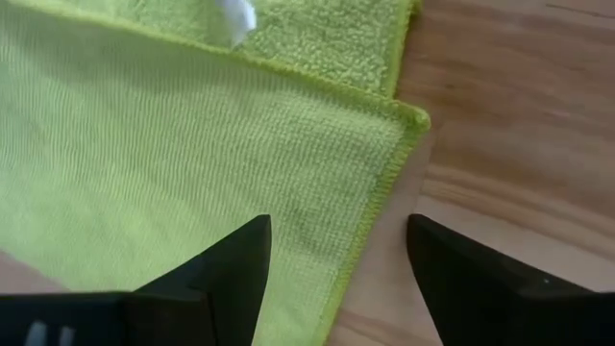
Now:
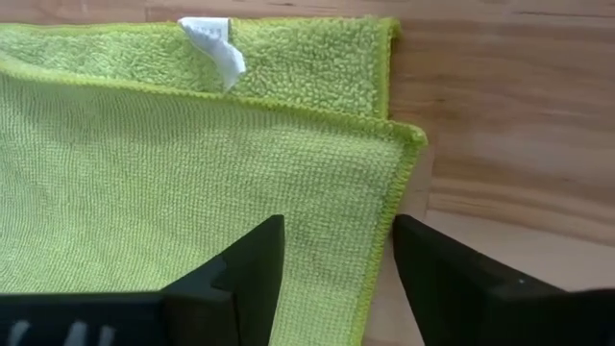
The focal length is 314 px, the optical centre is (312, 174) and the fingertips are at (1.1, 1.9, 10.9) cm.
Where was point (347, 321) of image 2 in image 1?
[325, 291]
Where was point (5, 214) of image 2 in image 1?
out of view
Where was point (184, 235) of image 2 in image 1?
[176, 189]
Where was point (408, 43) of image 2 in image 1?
[427, 22]
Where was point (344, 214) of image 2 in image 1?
[336, 188]
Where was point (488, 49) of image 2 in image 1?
[507, 39]
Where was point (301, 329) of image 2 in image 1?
[279, 293]
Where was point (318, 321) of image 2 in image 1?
[297, 288]
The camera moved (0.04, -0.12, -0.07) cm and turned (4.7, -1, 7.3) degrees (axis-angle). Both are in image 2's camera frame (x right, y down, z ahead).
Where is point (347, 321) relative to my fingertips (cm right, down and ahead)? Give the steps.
Match in image 1: (325, 291)
Lens distortion: small
Without the rotation = (325, 291) rotated by (-4.7, 1, -7.3) degrees = (348, 318)
Parallax in y = 318 - 321 = -3 px, too small to triangulate
Depth ≈ 11.7 cm
Right of the camera = (x - centre x) * depth / focal length = (347 - 312) * 11.7 / 314 = 1.3 cm
Down from the camera = (y - centre y) * depth / focal length = (321 - 174) * 11.7 / 314 = 5.5 cm
Offset = (right, down, depth) - fingertips = (1.3, 5.5, 11.7) - (1.1, 1.9, 10.9) = (0.2, 3.6, 0.8) cm
Is that point where the fingertips would close? no
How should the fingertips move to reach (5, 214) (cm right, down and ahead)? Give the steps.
Match in image 1: out of view, so can't triangulate
Depth ≈ 16.6 cm
Right of the camera ≈ -16.5 cm
Down from the camera ≈ 2.2 cm
Offset = (right, down, depth) - fingertips = (-16.5, 2.2, 16.6) - (1.1, 1.9, 10.9) = (-17.6, 0.3, 5.7) cm
Is that point where the fingertips would close? no
